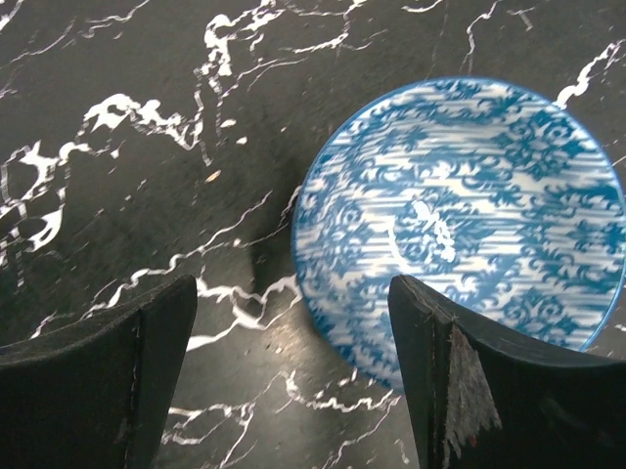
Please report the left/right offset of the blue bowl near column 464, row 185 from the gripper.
Right: 7.8 centimetres
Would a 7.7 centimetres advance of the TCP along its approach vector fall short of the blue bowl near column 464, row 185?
Nope
